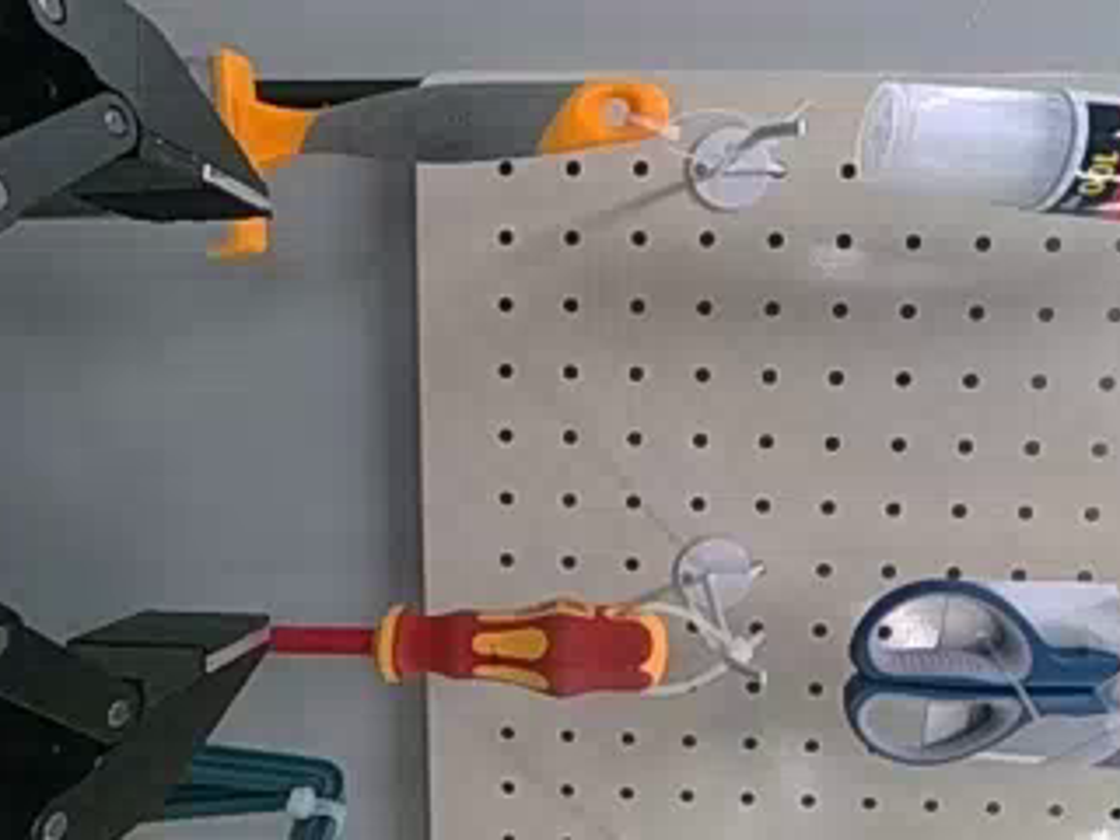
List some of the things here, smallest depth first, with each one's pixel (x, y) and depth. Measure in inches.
red yellow screwdriver: [558, 645], 9.9 in
white hook: [792, 124], 12.3 in
white hook: [712, 575], 13.6 in

